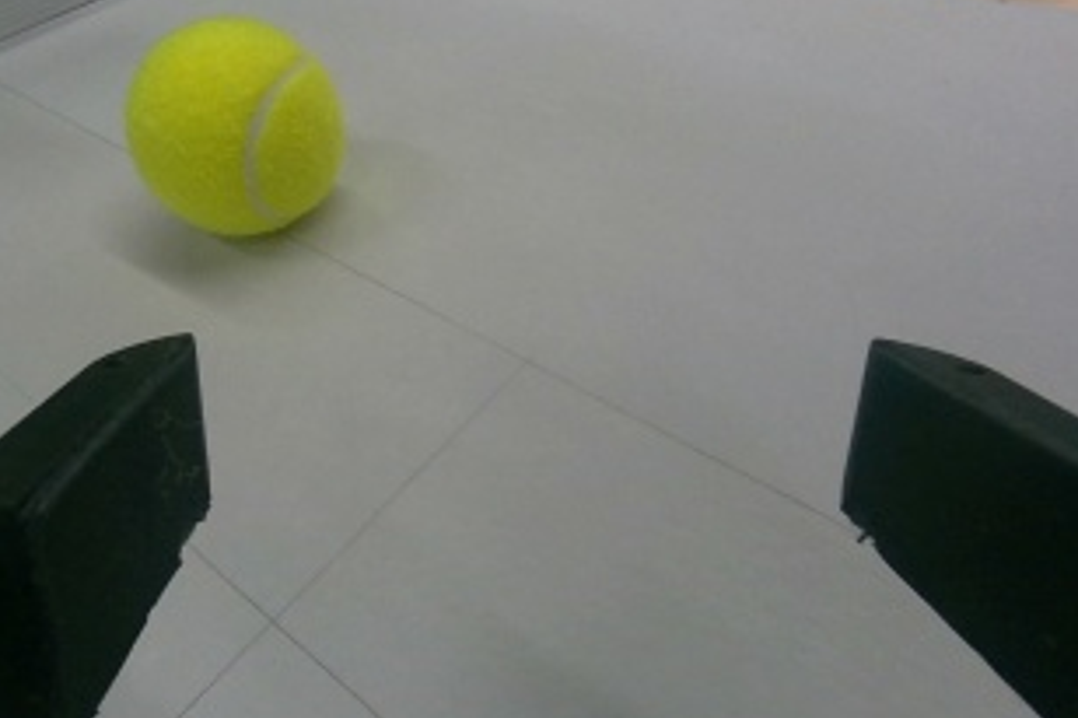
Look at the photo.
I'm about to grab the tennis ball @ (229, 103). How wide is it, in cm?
About 6.2 centimeters.
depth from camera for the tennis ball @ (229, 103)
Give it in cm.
About 21.3 centimeters.
